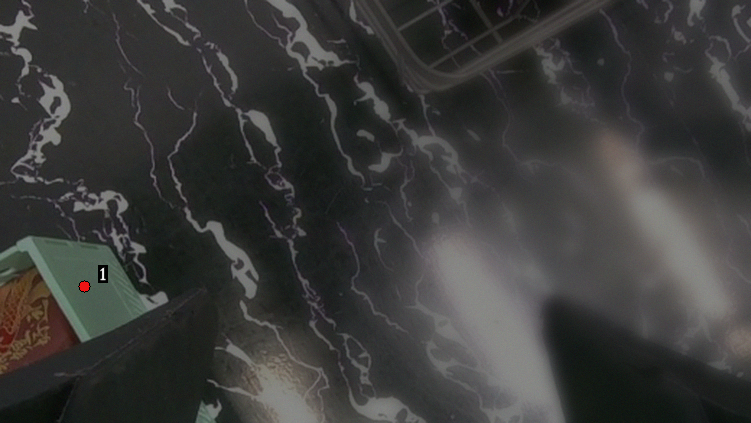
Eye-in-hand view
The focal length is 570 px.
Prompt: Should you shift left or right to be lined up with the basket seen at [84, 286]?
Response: It's left for the basket seen at [84, 286].

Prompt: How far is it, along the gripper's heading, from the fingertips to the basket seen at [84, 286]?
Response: Still 2.8 inches.

